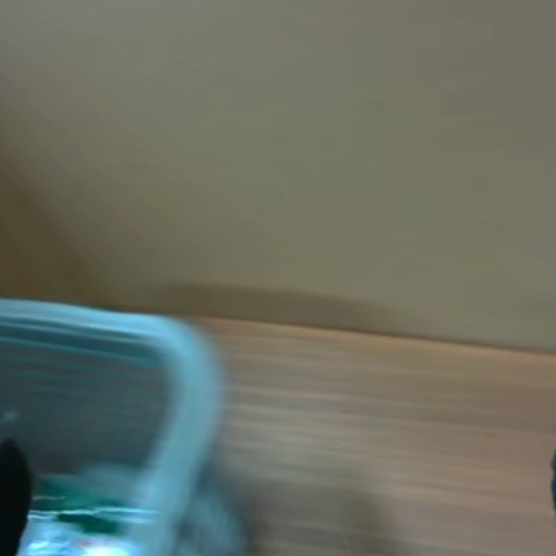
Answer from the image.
How far are you from the grey plastic basket @ (87, 382)? Measure from the fingertips.
Answer:
0.349 m
